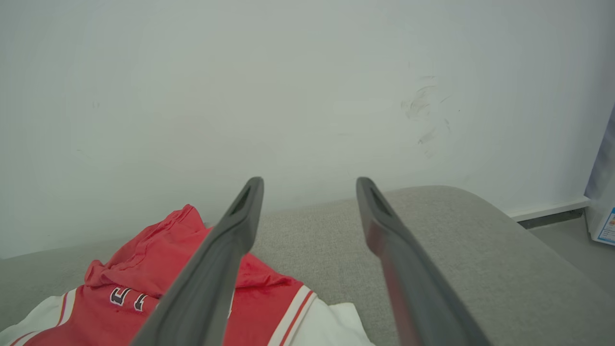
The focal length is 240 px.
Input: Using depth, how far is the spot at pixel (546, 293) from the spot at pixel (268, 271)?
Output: about 11.7in
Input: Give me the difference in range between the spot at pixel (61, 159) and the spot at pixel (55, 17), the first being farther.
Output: about 4.8in
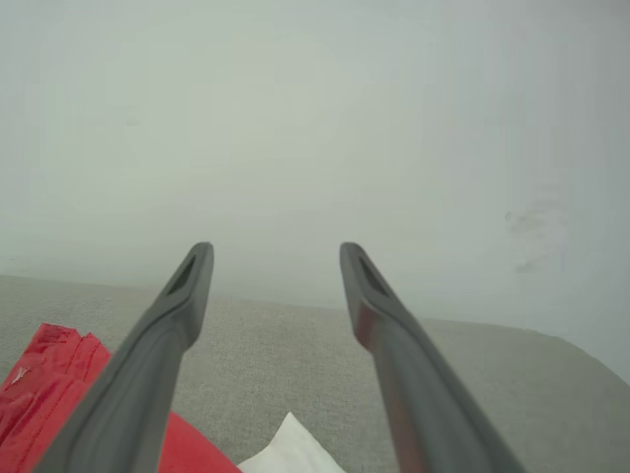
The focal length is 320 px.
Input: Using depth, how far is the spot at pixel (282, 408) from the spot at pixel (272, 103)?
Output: about 18.7in
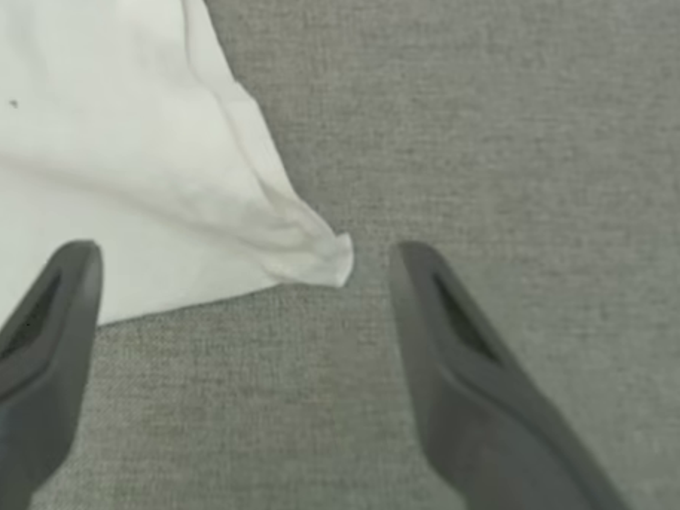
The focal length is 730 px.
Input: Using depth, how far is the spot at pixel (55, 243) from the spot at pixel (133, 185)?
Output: about 0.9in
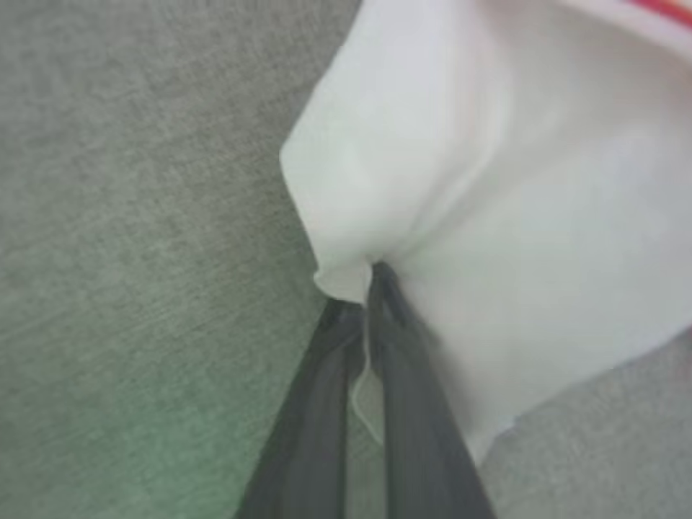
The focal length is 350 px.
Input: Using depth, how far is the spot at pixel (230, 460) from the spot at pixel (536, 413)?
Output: about 3.3in
